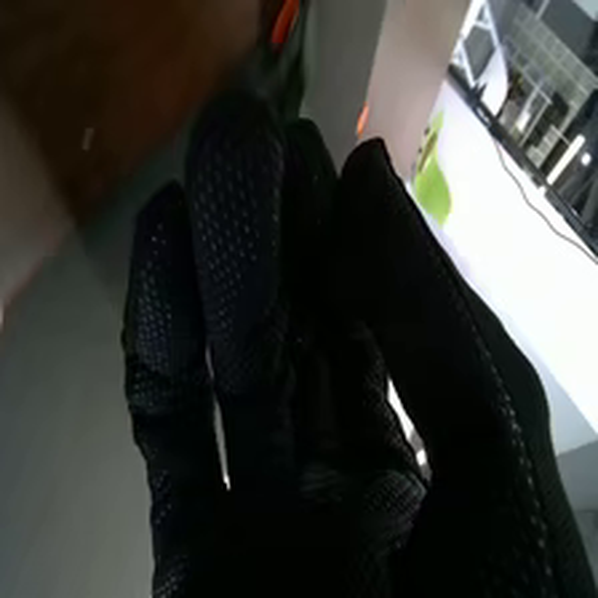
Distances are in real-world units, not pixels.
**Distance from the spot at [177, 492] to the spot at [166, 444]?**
9 millimeters

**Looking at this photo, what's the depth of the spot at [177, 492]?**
91 millimeters

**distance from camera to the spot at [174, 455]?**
91 millimeters

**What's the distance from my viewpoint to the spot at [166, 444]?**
91 millimeters

